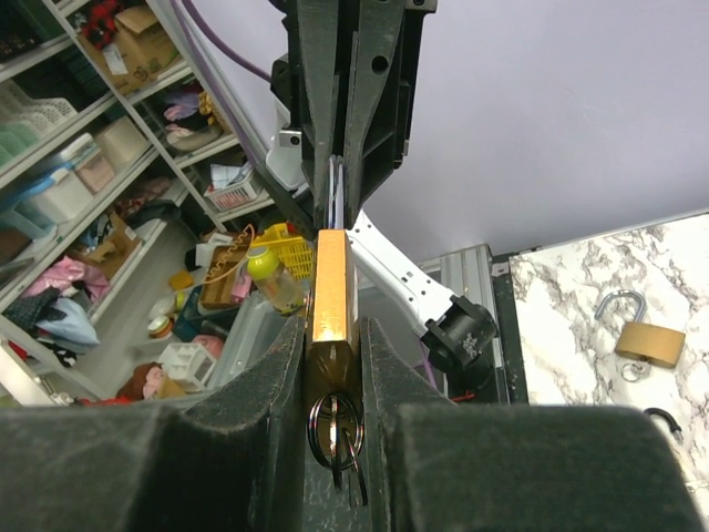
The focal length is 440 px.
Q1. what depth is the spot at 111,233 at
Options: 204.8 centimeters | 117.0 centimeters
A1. 204.8 centimeters

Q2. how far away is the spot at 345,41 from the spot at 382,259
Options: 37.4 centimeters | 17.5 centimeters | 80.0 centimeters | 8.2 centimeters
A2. 37.4 centimeters

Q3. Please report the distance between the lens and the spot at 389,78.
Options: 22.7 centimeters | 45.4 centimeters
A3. 22.7 centimeters

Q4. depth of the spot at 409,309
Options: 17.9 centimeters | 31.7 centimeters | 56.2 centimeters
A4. 56.2 centimeters

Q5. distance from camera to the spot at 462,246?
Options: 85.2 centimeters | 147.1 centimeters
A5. 85.2 centimeters

